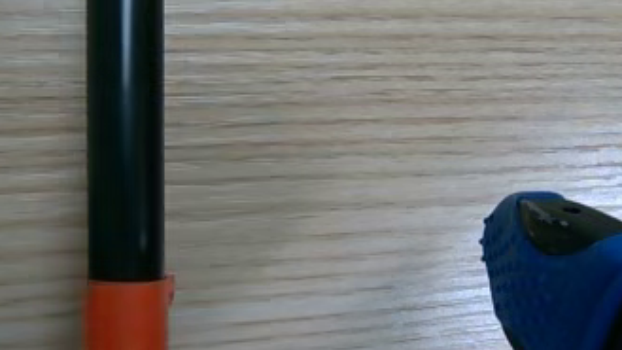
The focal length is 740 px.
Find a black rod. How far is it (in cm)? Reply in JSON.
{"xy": [123, 27], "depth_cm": 11.5}
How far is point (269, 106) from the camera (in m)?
0.142
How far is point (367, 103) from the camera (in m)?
0.148
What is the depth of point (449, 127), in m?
0.153
